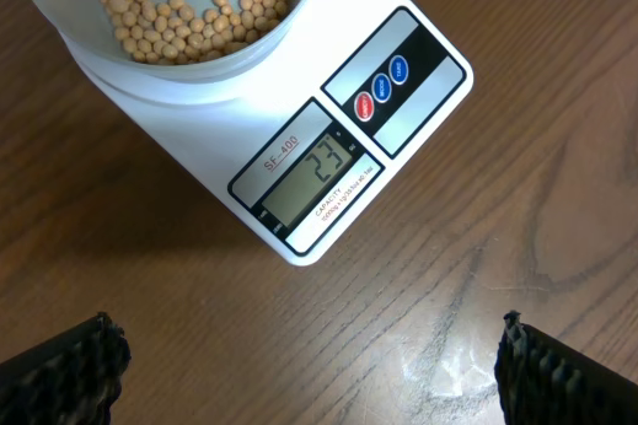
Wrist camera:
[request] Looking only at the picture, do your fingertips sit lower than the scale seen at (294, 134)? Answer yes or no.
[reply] Yes.
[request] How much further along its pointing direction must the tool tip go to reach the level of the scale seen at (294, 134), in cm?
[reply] 13.6 centimeters along the approach axis.
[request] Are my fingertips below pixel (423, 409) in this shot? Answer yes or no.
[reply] No.
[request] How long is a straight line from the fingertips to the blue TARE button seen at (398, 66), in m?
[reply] Close to 0.173 meters.
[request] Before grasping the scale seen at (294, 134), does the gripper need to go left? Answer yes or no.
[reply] Yes.
